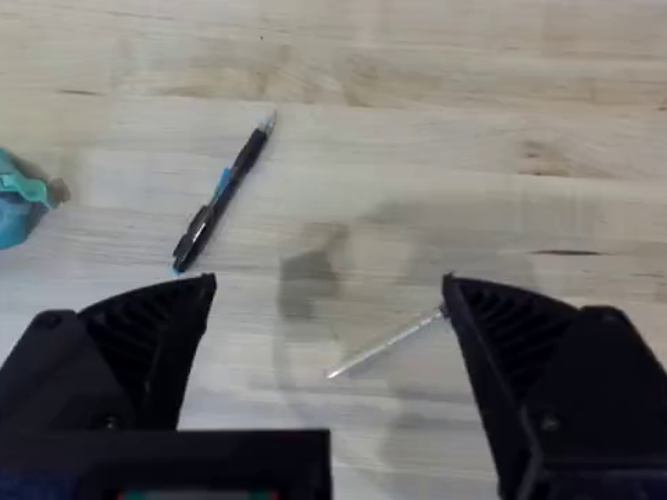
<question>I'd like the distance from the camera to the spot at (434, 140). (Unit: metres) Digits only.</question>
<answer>0.396</answer>
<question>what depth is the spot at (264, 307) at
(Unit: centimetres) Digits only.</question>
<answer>40.1</answer>
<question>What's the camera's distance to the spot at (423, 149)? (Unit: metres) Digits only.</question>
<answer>0.396</answer>
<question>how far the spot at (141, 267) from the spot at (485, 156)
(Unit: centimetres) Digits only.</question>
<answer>28.5</answer>
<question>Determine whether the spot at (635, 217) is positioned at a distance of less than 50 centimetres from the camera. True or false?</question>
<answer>True</answer>
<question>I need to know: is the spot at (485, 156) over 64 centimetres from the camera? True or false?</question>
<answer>False</answer>
